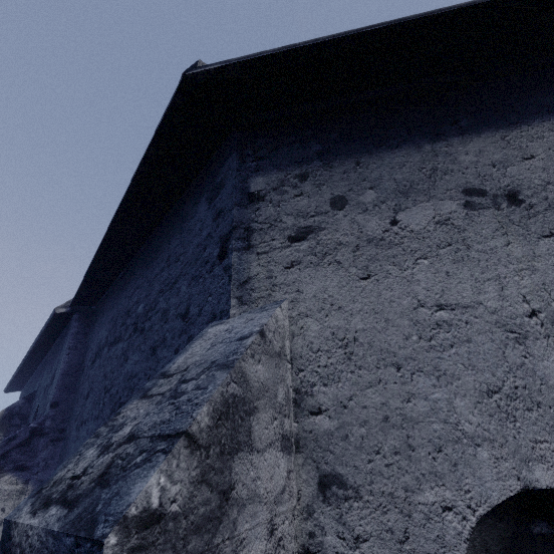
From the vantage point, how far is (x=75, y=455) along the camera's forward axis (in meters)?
1.39

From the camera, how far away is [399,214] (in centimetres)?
257

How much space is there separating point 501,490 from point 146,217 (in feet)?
15.3

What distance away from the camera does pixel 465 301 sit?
2.15 m

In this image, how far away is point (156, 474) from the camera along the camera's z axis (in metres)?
1.03

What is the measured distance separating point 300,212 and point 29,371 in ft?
46.3

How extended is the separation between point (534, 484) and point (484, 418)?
353 mm

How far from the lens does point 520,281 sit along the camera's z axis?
215 centimetres

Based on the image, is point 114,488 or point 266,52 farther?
point 266,52

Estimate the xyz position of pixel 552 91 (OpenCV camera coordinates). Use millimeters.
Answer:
(2323, -1559, 2861)

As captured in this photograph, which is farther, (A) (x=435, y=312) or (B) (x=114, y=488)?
(A) (x=435, y=312)

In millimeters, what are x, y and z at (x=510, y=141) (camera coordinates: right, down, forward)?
(1877, -1091, 2701)

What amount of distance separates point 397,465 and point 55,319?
8020 mm

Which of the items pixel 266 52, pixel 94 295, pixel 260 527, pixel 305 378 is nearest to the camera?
pixel 260 527

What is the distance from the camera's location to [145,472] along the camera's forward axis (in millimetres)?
1055

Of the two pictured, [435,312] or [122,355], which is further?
[122,355]

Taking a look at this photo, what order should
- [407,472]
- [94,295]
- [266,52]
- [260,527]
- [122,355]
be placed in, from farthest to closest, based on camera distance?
1. [94,295]
2. [122,355]
3. [266,52]
4. [407,472]
5. [260,527]

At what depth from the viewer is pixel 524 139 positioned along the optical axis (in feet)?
8.81

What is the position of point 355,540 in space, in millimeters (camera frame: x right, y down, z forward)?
(416, 1401, 1658)

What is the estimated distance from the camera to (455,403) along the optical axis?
74.1 inches

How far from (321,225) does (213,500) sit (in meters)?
2.03

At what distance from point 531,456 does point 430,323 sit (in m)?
0.84

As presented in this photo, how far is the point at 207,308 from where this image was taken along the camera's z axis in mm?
2756
